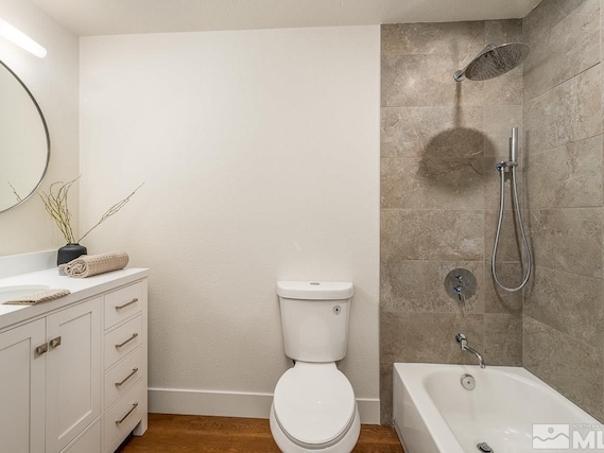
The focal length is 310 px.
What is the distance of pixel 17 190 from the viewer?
151 centimetres

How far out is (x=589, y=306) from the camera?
1.35 metres

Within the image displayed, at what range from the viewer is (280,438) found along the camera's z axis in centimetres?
118

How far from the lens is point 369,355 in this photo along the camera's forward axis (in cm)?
182

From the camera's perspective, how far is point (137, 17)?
5.58ft

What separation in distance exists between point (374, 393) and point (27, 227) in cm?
206

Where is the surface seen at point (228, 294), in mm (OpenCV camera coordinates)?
(-435, 402, 1856)

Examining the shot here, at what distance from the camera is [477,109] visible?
175 centimetres

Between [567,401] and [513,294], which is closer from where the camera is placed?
[567,401]

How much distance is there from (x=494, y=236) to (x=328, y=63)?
1.34m

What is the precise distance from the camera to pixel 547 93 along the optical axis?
157 cm

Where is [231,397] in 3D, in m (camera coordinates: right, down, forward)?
(-0.41, 1.01, 1.84)

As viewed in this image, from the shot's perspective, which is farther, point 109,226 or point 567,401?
point 109,226

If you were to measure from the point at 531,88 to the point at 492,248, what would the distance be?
87cm

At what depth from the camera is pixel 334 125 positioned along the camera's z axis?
1802 millimetres

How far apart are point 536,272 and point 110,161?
2.47 meters

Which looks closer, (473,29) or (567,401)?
(567,401)

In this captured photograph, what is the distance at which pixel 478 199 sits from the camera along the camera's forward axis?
69.2 inches

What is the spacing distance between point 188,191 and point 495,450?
2066 millimetres

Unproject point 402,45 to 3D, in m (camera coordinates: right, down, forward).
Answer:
(0.56, -1.02, 1.77)

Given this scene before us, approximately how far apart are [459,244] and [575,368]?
719 millimetres
